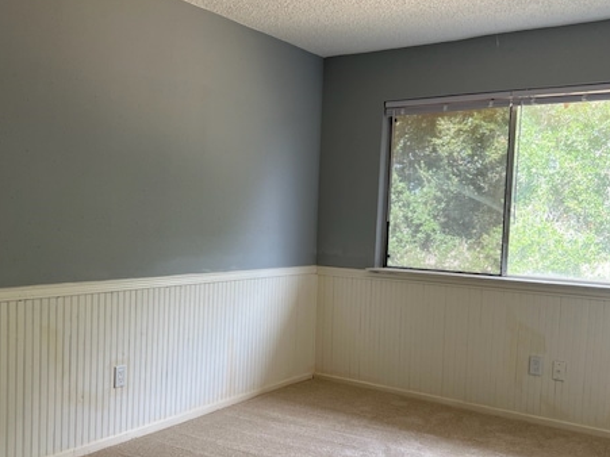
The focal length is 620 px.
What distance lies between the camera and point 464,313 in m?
4.09

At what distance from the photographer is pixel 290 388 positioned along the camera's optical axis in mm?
4389

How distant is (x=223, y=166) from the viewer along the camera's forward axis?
3.90 m

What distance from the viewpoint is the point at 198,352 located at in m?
3.74

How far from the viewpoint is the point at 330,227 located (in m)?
4.71

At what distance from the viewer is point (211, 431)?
136 inches

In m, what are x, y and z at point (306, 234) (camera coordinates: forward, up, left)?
(4.66, -0.05, -0.01)

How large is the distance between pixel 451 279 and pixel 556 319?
0.71m

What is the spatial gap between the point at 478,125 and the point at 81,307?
2704 mm

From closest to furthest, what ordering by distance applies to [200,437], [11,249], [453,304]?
1. [11,249]
2. [200,437]
3. [453,304]

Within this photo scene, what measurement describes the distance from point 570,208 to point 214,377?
2.42 meters

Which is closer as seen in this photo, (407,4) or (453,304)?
(407,4)

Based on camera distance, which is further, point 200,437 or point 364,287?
point 364,287

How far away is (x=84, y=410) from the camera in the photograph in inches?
121

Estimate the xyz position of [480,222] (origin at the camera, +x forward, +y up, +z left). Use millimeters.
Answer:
(4103, 38, -1159)

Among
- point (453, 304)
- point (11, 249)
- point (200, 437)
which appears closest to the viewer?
point (11, 249)

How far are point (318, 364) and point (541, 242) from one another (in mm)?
1886

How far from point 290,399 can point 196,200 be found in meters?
1.47

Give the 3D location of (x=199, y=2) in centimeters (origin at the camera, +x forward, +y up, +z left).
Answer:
(360, 127, 59)

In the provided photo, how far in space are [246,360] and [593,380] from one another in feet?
7.05

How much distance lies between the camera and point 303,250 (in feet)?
15.2

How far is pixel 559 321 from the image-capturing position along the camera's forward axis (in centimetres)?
374

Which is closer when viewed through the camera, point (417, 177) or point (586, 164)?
point (586, 164)
